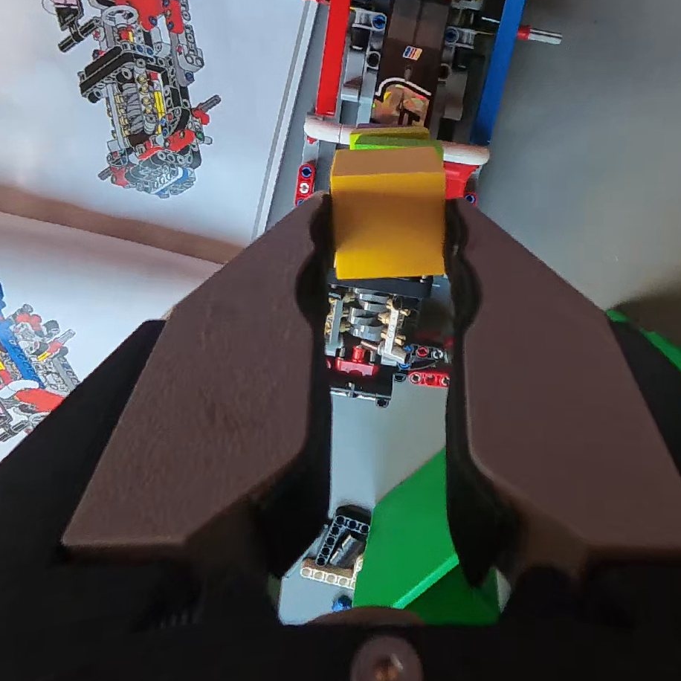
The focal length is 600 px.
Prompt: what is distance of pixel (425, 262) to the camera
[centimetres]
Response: 13.6

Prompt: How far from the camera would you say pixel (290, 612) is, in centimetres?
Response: 42.3

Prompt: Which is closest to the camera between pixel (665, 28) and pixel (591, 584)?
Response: pixel (591, 584)

